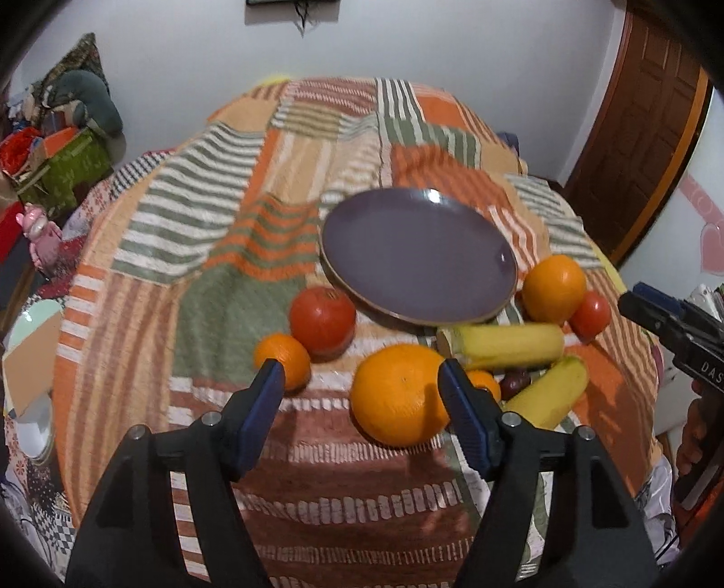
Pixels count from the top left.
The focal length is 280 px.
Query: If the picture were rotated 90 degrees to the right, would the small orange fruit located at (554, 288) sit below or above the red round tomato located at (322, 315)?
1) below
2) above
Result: 1) below
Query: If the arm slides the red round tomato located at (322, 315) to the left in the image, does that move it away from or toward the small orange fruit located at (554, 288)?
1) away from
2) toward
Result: 1) away from
